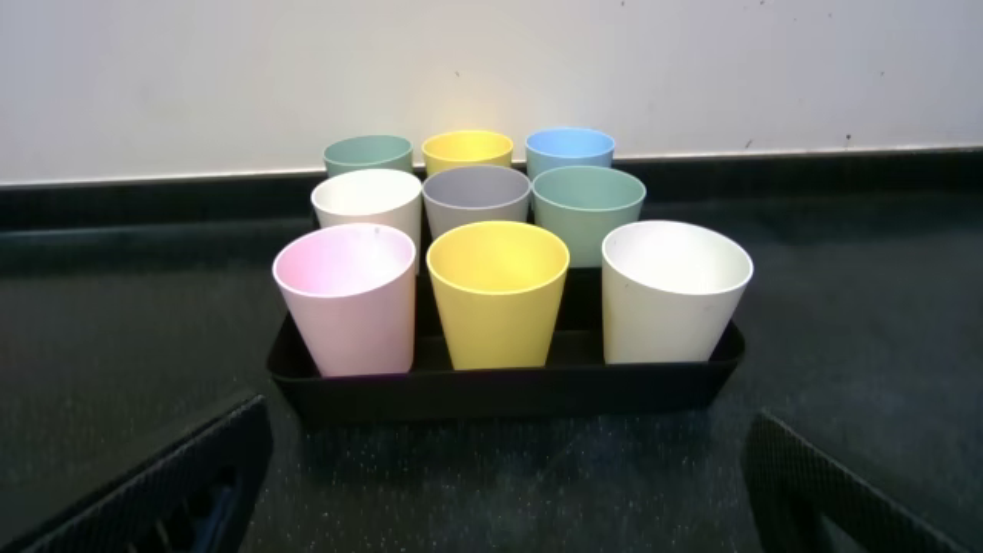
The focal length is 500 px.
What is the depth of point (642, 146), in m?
0.517
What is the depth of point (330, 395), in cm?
26.4
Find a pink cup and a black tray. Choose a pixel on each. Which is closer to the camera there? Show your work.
Pink cup: at (349, 300), depth ≈ 24.0 cm
Black tray: at (507, 390), depth ≈ 26.7 cm
Comparison: 24.0 < 26.7
Closer to the camera: pink cup
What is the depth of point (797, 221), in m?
0.488
